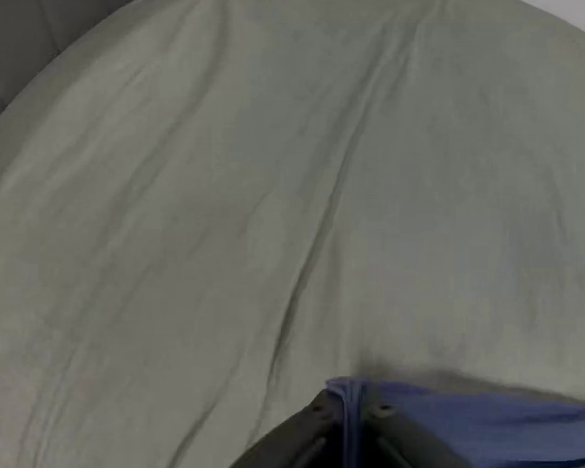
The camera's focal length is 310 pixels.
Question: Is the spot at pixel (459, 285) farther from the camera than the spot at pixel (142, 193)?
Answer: Nope

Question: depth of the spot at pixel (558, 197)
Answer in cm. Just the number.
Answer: 16.2

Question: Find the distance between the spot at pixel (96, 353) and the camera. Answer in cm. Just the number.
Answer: 13.9

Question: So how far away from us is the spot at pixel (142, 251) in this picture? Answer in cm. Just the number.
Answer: 16.5

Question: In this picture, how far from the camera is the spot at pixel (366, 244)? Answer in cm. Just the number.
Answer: 15.5

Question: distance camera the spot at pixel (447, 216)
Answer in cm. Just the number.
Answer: 16.0

